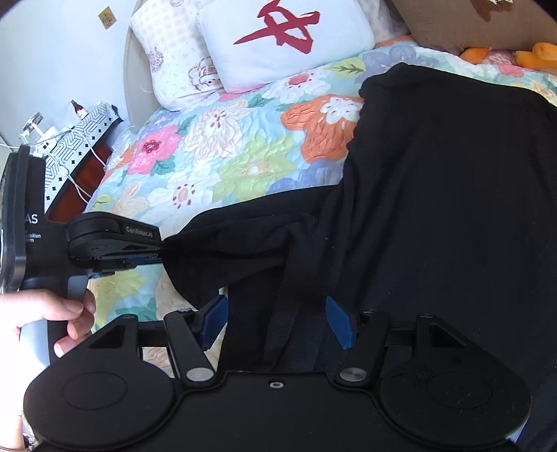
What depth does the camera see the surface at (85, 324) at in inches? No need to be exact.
6 inches
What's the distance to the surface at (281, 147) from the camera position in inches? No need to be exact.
13 inches
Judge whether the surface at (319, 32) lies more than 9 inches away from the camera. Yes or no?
yes
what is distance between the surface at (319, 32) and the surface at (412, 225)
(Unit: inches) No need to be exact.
16 inches
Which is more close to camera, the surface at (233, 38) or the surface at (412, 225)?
the surface at (412, 225)
